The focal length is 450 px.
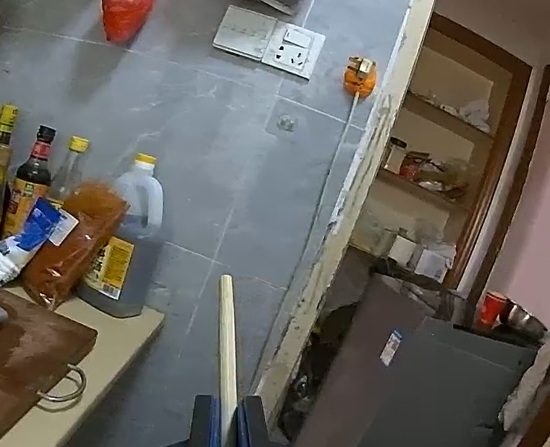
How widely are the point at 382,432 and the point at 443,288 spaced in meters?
0.823

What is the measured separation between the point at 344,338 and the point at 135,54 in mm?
1248

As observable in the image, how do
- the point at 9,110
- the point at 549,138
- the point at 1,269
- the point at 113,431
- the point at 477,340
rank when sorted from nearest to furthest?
the point at 1,269 → the point at 9,110 → the point at 113,431 → the point at 477,340 → the point at 549,138

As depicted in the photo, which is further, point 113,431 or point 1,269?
point 113,431

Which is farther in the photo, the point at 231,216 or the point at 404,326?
the point at 404,326

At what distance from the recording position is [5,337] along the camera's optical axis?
0.412m

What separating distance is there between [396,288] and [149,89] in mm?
1013

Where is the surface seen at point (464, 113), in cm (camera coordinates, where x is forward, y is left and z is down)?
(196.9, -91.3, -55.1)

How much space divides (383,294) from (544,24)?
164.3 cm

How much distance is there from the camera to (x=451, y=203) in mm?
2085

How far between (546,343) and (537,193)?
0.726 meters

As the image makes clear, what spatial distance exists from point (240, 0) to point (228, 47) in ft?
0.301

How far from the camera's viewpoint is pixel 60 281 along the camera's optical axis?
59.3 cm

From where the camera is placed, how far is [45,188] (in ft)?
2.250

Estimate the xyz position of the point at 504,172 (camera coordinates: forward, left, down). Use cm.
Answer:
(190.8, -108.1, -27.2)

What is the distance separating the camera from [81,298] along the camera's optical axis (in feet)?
2.161

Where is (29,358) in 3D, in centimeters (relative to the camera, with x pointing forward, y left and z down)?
(39.5, 25.4, 13.4)

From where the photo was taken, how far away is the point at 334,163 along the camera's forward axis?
0.738 metres

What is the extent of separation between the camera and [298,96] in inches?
28.42

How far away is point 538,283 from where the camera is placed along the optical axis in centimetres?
141.7

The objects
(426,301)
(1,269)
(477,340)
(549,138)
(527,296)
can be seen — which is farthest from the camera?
(549,138)

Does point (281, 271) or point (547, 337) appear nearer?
point (281, 271)

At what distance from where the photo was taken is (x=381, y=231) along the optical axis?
2055 millimetres
